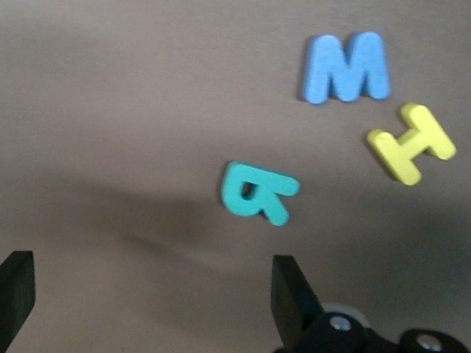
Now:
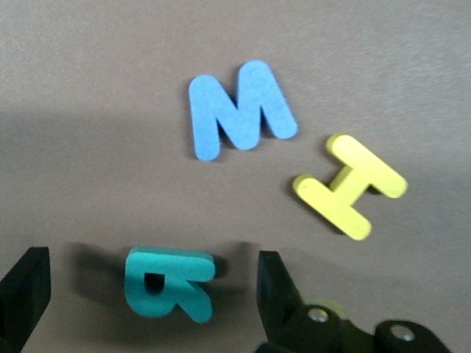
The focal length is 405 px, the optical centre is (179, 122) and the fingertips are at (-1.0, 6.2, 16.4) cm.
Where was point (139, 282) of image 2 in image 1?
[236, 187]
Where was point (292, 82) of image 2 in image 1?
[392, 56]
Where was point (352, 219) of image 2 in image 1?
[408, 169]
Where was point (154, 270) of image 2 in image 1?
[250, 180]
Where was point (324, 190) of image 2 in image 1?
[395, 143]
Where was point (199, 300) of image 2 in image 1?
[280, 209]
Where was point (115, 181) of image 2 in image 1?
[233, 107]
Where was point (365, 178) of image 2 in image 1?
[426, 140]
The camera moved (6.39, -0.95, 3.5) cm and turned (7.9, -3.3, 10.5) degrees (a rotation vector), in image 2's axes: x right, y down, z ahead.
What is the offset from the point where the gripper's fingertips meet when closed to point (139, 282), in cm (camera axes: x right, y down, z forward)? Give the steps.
Same point in image 1: (236, 187)
Lens distortion: small
Without the rotation = (236, 187) rotated by (-7.9, 3.3, -10.5) degrees = (279, 232)
Shift in x = 279 - 139 = 140 px
Pixels from centre = 279 - 179 = 100 px
Depth = (focal length * move right - pixels from centre * move ahead) / shift = (405 * 6.39 - 100 * 3.5) / 140 = (2587.95 - 350) / 140 = 2237.95 / 140 = 16.0 cm
Right of the camera = (x - centre x) * depth / focal length = (139 - 179) * 16.0 / 405 = -1.6 cm
Down from the camera = (y - centre y) * depth / focal length = (282 - 122) * 16.0 / 405 = 6.3 cm
Offset = (right, down, depth) - fingertips = (-1.6, 6.3, 16.0) - (-1.0, 6.2, 16.4) = (-0.6, 0.1, -0.4) cm
Between the fingers? yes
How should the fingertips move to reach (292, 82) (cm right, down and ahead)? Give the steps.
Same point in image 1: (392, 56)
Lens distortion: small
Without the rotation = (392, 56) rotated by (-7.9, 3.3, -10.5) degrees = (407, 71)
Shift in x = 407 - 292 = 115 px
Pixels from centre = 407 - 179 = 228 px
Depth = (focal length * move right - pixels from centre * move ahead) / shift = (405 * 6.39 - 228 * 3.5) / 115 = (2587.95 - 798) / 115 = 1789.95 / 115 = 15.6 cm
Right of the camera = (x - centre x) * depth / focal length = (292 - 179) * 15.6 / 405 = 4.4 cm
Down from the camera = (y - centre y) * depth / focal length = (82 - 122) * 15.6 / 405 = -1.5 cm
Offset = (right, down, depth) - fingertips = (4.4, -1.5, 15.6) - (-1.0, 6.2, 16.4) = (5.4, -7.7, -0.8) cm
Between the fingers? no
